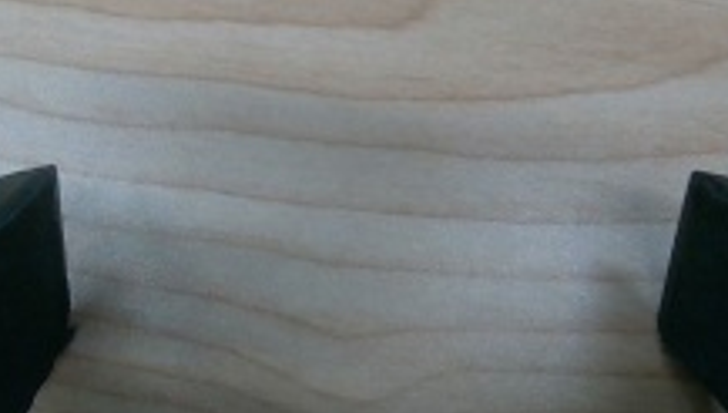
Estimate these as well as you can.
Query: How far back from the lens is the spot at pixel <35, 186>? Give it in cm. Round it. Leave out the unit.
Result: 8
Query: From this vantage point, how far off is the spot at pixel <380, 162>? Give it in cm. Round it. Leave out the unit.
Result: 11
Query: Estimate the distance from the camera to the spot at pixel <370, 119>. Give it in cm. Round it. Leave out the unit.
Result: 11
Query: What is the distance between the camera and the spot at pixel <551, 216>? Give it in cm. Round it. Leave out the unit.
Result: 11
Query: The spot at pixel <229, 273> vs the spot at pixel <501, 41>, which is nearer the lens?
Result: spot at pixel <229, 273>
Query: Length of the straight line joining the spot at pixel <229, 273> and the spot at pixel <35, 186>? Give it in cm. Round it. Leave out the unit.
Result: 3
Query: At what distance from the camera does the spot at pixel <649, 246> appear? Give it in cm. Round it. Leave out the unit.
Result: 11
